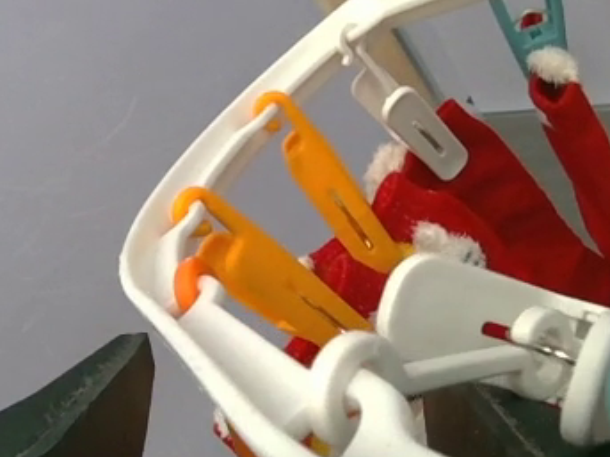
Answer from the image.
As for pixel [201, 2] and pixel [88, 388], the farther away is pixel [201, 2].
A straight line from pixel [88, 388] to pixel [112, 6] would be 0.613 metres long.
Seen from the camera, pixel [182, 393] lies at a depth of 0.735 metres.
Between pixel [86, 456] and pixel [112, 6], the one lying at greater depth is pixel [112, 6].
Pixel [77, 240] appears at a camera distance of 0.658 metres.
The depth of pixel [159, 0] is 0.697 metres.
